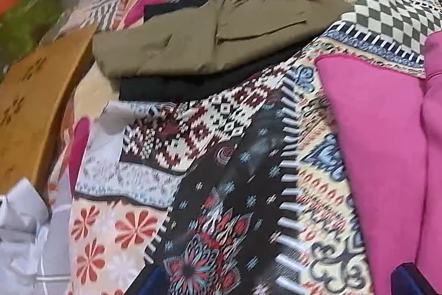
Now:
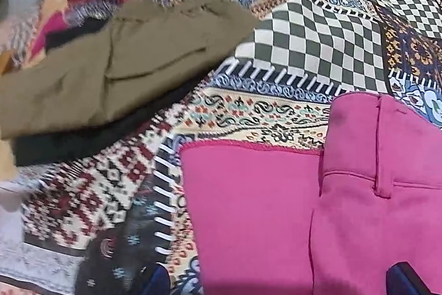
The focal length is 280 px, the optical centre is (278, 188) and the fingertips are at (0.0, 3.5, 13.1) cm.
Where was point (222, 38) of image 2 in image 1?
[318, 16]
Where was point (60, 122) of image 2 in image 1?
[171, 67]
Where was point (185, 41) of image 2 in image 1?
[286, 15]
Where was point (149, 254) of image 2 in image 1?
[280, 142]
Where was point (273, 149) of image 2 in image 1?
[387, 69]
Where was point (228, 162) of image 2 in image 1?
[356, 68]
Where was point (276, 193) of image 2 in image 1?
[392, 94]
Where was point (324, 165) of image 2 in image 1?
[426, 75]
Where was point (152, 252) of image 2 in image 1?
[280, 142]
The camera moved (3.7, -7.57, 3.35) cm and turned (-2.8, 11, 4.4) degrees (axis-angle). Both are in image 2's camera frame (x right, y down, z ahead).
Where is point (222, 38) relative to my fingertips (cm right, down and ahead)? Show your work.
Match in image 1: (318, 16)
Lens distortion: too large to triangulate
Estimated depth ≈ 26.1 cm
Right of the camera ≈ -6.0 cm
Down from the camera ≈ -15.9 cm
Offset = (right, down, depth) - fingertips = (-6.0, -15.9, 26.1) - (0.0, 3.5, 13.1) = (-6.0, -19.4, 13.0) cm
Between the fingers? no
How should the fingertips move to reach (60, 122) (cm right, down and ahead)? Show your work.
Match in image 1: (171, 67)
Lens distortion: significant, but it mostly cancels in the depth
Without the rotation = (171, 67) rotated by (2.8, -11, -4.4) degrees = (89, 48)
Parallax in y = 48 - 122 = -74 px
Pixels from centre = 48 - 188 = -140 px
Depth = (focal length * move down - pixels from centre * move ahead) / parallax = (280 * (-7.57) - (-140) * 3.35) / (-74) = (-2119.6 - (-469)) / (-74) = -1650.6 / (-74) = 22.3 cm
Right of the camera ≈ -23.1 cm
Down from the camera ≈ -7.1 cm
Offset = (right, down, depth) - fingertips = (-23.1, -7.1, 22.3) - (0.0, 3.5, 13.1) = (-23.1, -10.6, 9.2) cm
Between the fingers? no
